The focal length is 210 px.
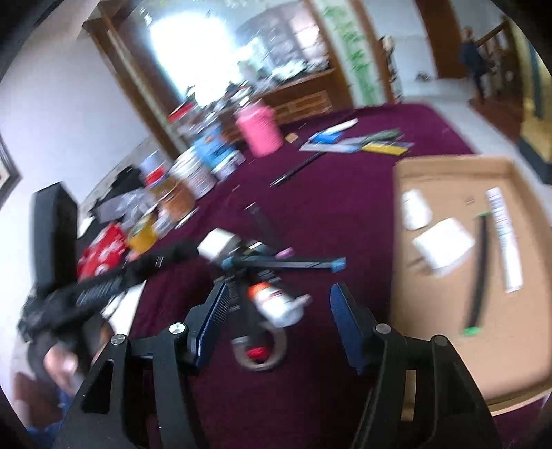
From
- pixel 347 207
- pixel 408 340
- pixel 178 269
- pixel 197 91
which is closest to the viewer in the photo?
pixel 408 340

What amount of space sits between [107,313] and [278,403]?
18.71 inches

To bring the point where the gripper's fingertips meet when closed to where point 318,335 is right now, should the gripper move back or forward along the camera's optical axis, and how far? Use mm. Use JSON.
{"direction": "forward", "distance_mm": 63}

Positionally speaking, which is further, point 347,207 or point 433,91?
point 433,91

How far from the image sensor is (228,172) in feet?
1.760

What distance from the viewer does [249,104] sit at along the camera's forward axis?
0.439 meters

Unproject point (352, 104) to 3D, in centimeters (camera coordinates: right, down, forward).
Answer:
(42.5, -73.2, 99.1)

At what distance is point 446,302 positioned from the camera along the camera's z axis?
0.146 m

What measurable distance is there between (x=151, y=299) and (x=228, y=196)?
0.276 metres

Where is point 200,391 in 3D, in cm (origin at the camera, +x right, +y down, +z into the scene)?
(-9.1, 18.8, 18.8)

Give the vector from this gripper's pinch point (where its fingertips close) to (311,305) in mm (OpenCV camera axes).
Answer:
(36, 42, 89)

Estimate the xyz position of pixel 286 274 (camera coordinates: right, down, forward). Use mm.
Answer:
(12, 51, 261)

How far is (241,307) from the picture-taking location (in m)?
0.238

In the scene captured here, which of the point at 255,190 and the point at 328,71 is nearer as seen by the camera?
the point at 255,190

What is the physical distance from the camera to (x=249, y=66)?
1.039 metres

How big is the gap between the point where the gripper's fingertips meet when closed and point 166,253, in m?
0.097

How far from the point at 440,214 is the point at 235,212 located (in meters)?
0.349

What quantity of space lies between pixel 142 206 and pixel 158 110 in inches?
33.70

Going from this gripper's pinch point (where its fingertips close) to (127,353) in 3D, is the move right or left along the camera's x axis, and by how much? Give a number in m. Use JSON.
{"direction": "left", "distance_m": 0.057}

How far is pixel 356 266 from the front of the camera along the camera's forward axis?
22.7 cm

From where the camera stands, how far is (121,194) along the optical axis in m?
1.108

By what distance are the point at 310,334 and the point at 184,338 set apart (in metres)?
0.157

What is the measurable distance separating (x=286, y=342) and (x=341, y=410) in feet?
0.305

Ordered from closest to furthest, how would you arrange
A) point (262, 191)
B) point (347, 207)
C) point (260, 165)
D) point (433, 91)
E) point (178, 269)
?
point (347, 207), point (178, 269), point (262, 191), point (260, 165), point (433, 91)

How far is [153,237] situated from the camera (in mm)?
480

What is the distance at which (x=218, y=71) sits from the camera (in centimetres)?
111.8

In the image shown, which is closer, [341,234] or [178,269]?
[341,234]
